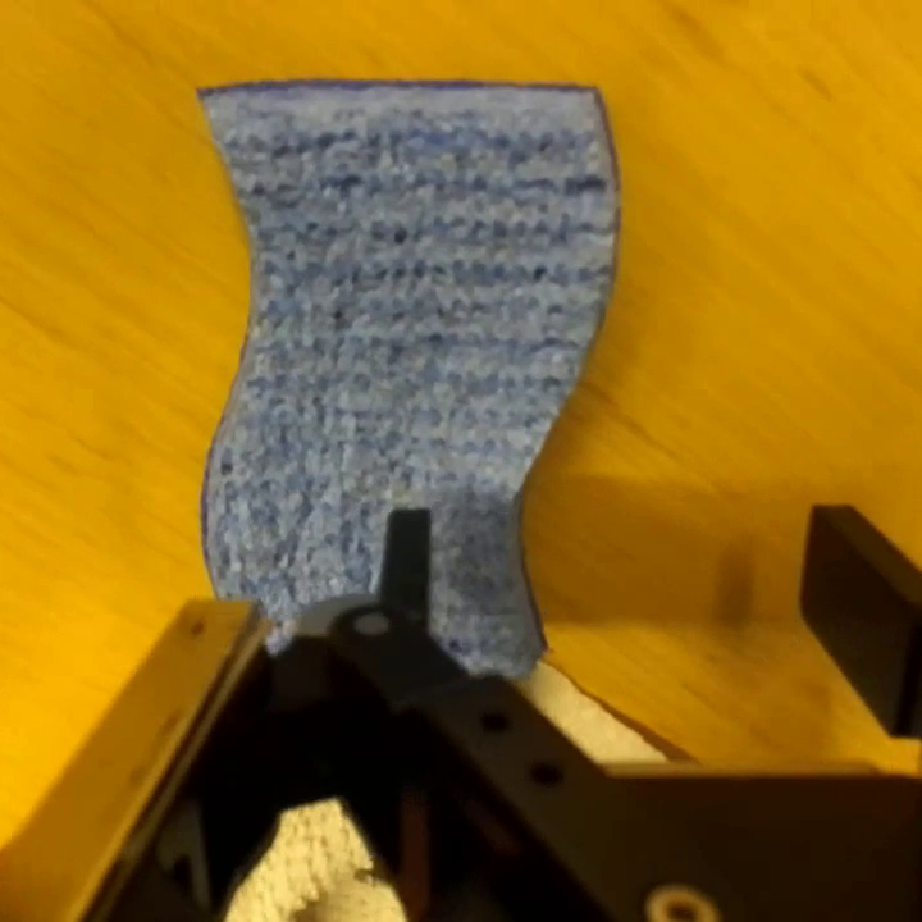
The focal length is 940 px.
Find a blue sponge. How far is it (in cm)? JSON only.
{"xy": [425, 190], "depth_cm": 15.2}
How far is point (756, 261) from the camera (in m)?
0.179
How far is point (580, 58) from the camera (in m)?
0.161
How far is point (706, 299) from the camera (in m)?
0.182
